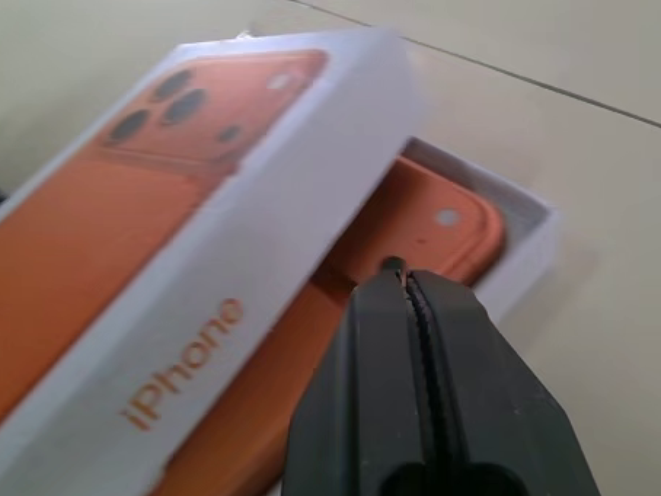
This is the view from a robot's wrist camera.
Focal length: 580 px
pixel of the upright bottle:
Not found.
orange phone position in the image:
x=436, y=227
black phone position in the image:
Not visible.
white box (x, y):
x=524, y=245
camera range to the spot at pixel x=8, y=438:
3.9 inches.
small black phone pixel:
Small black phone not visible.
